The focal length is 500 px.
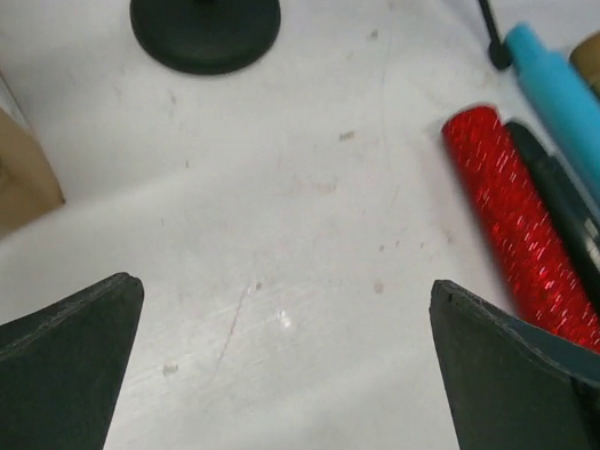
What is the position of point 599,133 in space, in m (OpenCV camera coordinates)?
(0.205, -0.063, 0.336)

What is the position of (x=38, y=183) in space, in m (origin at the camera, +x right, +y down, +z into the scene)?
(-0.149, -0.024, 0.281)

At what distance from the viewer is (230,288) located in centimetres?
30.8

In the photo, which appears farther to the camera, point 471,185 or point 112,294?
point 471,185

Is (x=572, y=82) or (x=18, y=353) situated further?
(x=572, y=82)

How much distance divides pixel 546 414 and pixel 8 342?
95 millimetres

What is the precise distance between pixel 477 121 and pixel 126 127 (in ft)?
0.773

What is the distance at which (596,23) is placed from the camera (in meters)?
0.410

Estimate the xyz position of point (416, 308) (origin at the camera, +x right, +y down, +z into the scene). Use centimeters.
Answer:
(7.4, 5.4, 31.4)

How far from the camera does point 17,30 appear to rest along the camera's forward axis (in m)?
0.355

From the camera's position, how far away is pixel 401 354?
0.304 m

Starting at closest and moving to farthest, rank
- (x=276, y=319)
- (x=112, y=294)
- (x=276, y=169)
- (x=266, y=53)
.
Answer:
(x=112, y=294)
(x=276, y=319)
(x=276, y=169)
(x=266, y=53)

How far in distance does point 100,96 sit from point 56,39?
2.31 inches

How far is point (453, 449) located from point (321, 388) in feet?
0.279

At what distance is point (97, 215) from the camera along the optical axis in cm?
31.5

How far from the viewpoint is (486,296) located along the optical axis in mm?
321

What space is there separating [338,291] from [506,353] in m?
0.222

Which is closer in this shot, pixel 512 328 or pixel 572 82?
pixel 512 328

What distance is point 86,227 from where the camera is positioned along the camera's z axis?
1.023 ft

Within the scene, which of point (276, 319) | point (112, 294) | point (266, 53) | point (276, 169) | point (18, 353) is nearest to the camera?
point (18, 353)

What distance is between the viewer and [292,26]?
37.9cm

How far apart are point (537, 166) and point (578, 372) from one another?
28.2cm

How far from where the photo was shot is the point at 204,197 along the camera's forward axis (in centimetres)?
32.6
